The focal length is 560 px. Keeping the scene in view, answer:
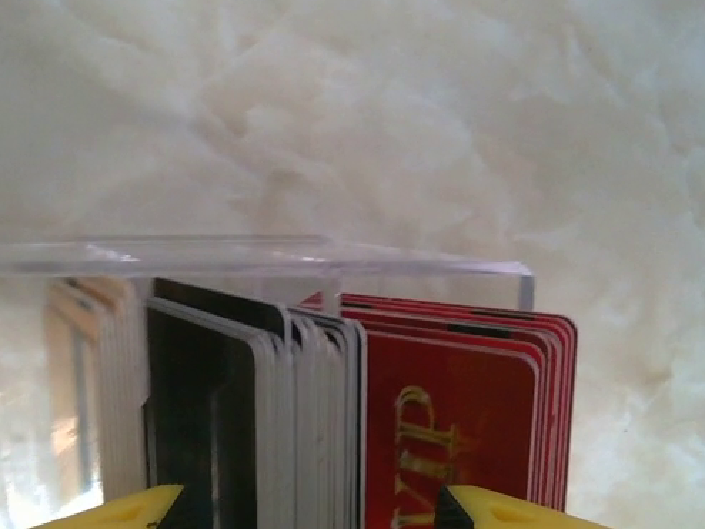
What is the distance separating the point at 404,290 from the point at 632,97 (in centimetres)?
8.9

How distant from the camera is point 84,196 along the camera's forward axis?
0.14 meters

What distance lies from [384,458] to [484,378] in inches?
0.93

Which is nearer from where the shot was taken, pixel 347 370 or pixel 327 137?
pixel 347 370

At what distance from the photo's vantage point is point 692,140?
7.09 inches

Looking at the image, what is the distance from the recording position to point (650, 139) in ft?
0.58

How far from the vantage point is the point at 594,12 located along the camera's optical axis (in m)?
0.17

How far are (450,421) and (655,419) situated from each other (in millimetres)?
125

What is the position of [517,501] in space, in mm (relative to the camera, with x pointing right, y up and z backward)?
(24, -35, -81)

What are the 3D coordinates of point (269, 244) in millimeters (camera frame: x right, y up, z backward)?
(-22, 5, -148)

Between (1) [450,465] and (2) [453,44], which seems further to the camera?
(2) [453,44]

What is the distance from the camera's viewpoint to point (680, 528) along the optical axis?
0.19 meters

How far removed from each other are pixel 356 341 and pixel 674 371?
14.3 cm

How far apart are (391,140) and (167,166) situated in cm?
5.9

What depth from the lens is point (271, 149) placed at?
0.481ft

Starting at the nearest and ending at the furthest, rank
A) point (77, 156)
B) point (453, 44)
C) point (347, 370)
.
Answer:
point (347, 370), point (77, 156), point (453, 44)

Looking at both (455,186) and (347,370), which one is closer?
(347,370)

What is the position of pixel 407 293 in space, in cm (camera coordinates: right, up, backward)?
(1.5, -0.8, -16.0)

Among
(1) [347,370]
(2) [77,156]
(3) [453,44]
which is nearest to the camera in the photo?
(1) [347,370]

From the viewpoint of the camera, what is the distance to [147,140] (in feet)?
0.45

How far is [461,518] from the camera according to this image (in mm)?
79

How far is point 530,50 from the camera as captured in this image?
0.16m
